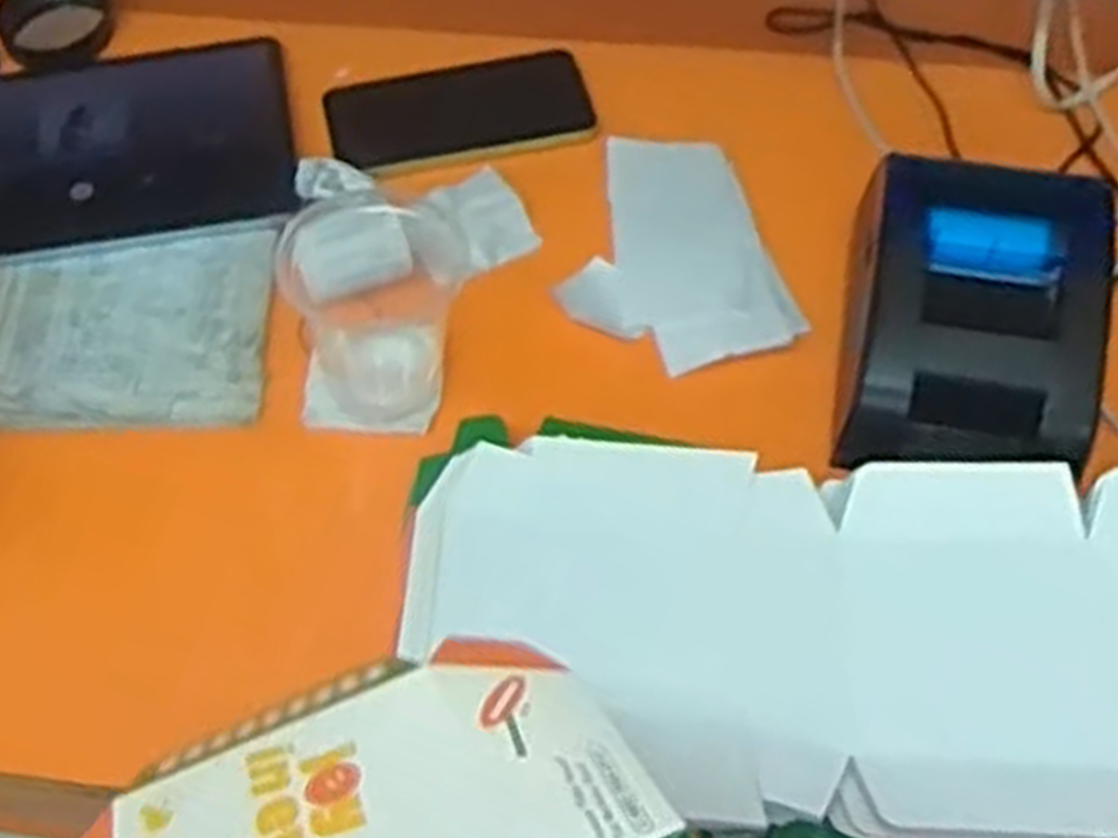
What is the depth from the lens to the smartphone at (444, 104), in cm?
83.0
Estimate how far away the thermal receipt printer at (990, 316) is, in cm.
66.4
